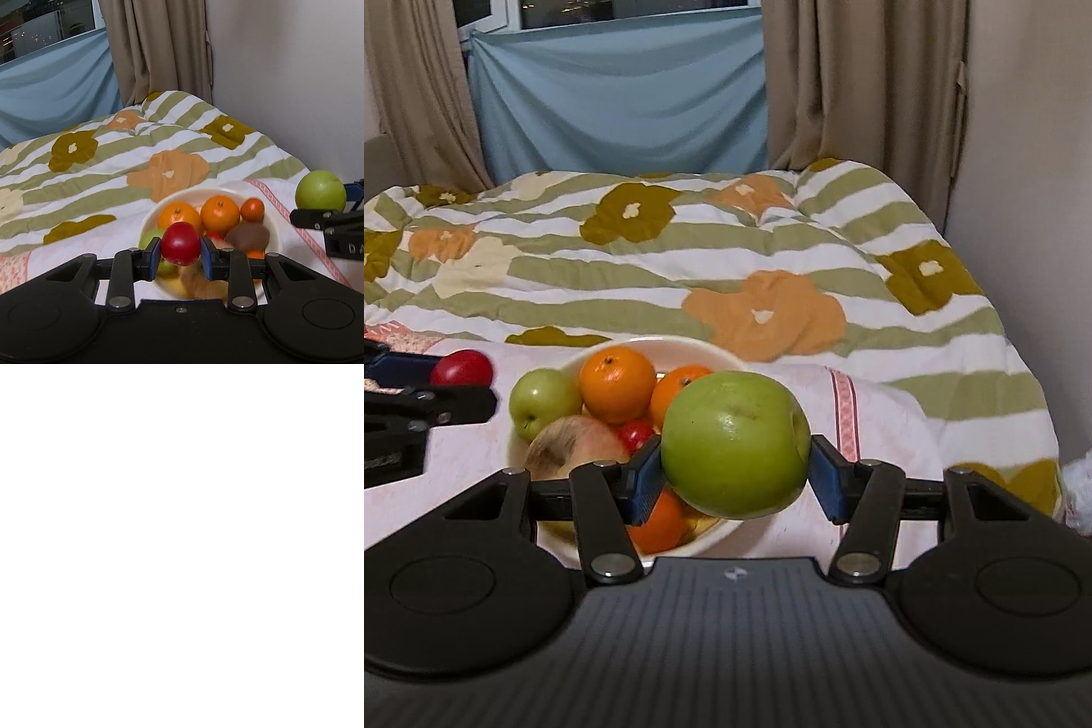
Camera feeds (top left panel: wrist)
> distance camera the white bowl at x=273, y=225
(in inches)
10.8 in
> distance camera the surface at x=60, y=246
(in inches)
12.0 in
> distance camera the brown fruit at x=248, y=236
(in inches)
10.1 in
